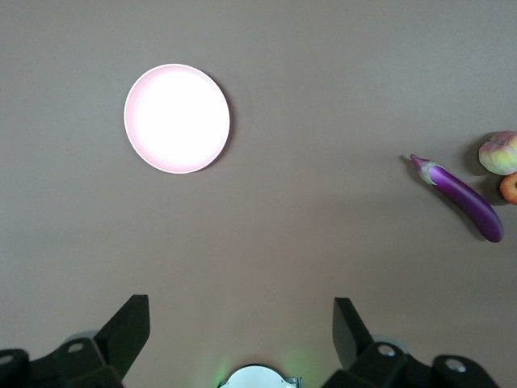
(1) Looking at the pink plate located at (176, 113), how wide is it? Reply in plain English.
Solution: To fit around the pink plate located at (176, 113), the fingers should spread 196 millimeters.
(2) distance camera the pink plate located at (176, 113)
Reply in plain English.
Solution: In this image, the depth of the pink plate located at (176, 113) is roughly 593 millimeters.
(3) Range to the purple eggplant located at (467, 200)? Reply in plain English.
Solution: Relative to the camera, the purple eggplant located at (467, 200) sits at a depth of 586 millimeters.
